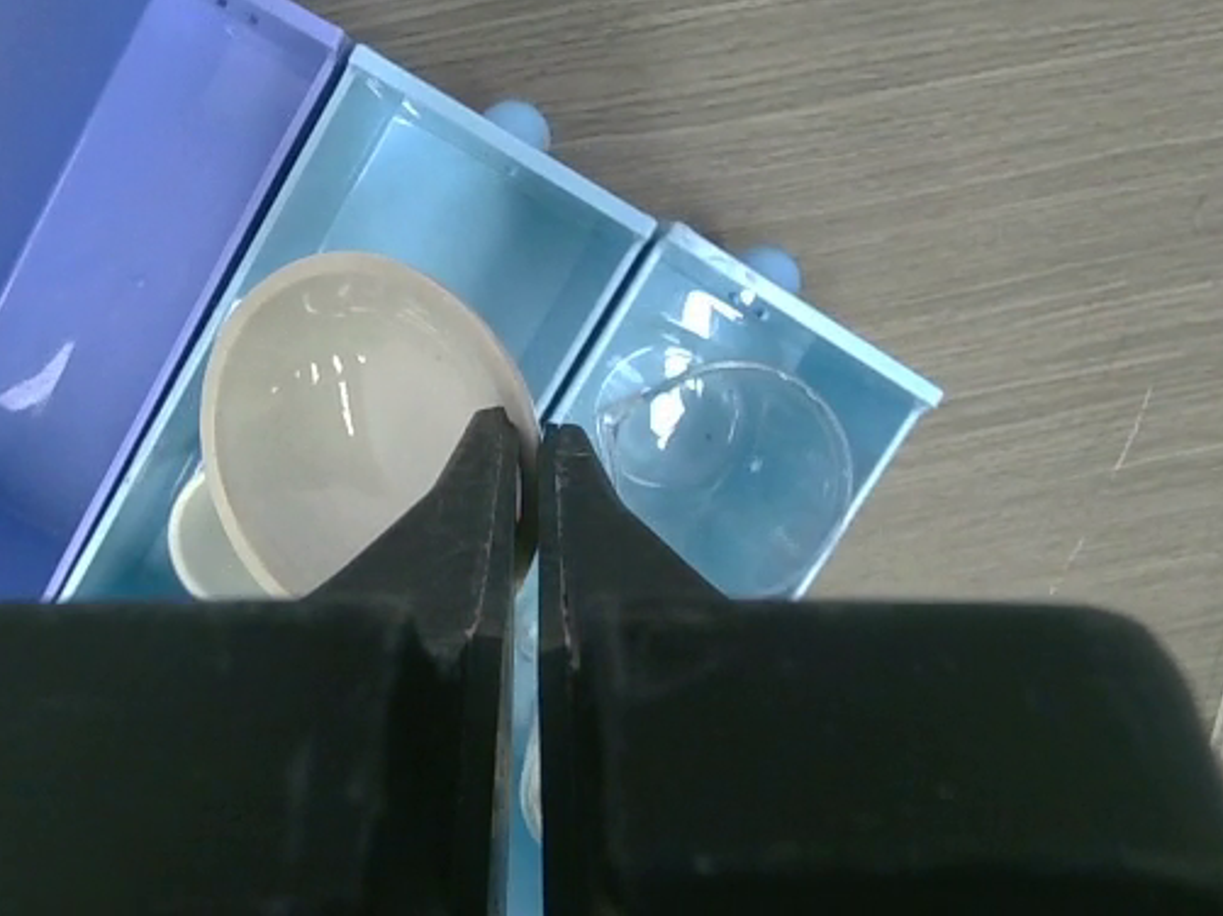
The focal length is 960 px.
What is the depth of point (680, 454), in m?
0.281
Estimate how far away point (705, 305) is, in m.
0.274
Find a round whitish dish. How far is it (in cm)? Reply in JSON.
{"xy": [352, 369], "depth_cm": 15.0}
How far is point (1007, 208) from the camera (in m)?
0.287
